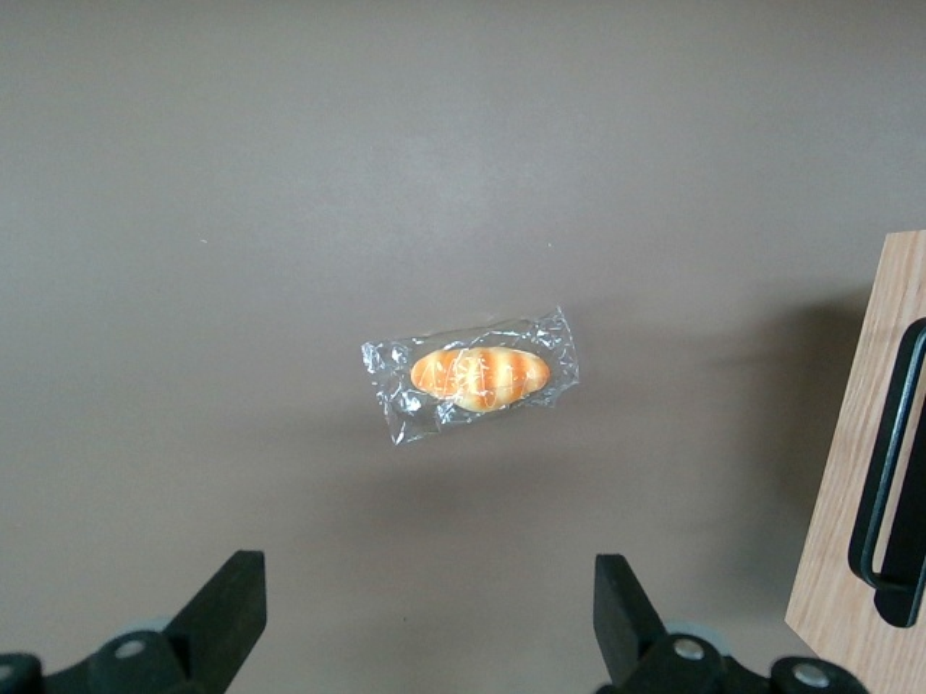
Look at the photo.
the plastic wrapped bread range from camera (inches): 21.0
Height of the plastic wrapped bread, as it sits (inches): 1.1
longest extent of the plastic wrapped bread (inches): 7.7
